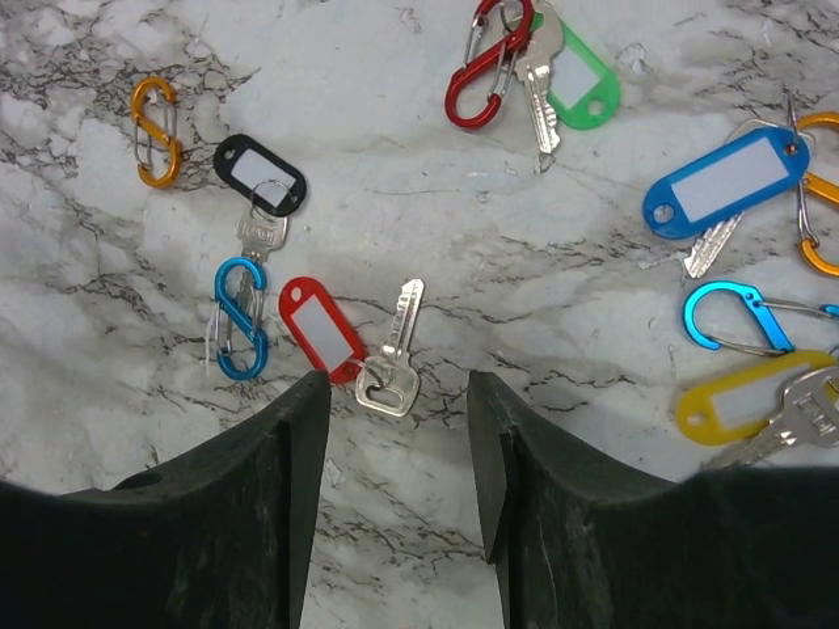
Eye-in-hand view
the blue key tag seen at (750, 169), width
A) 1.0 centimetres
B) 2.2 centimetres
B
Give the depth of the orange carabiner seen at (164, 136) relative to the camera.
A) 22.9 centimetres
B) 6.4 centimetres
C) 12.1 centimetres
A
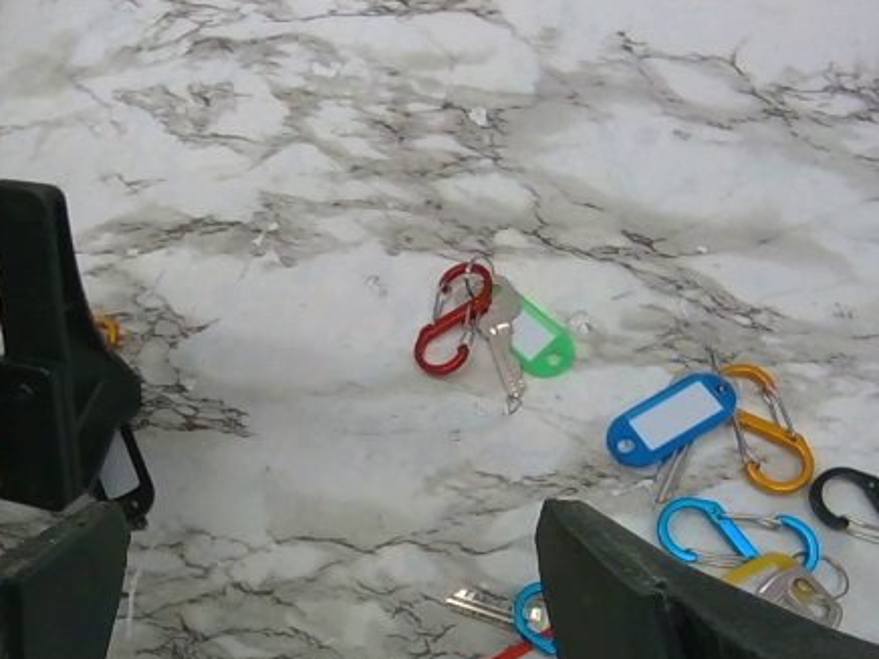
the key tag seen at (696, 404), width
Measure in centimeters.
2.2 centimetres
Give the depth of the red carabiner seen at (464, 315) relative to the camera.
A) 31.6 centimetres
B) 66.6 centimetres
A
